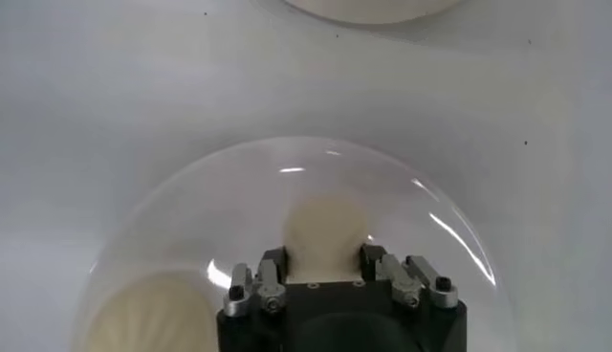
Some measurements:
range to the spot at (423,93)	10.7 inches
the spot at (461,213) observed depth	10.1 inches
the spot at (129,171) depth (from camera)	9.5 inches
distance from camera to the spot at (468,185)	10.6 inches
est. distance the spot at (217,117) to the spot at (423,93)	6.9 inches
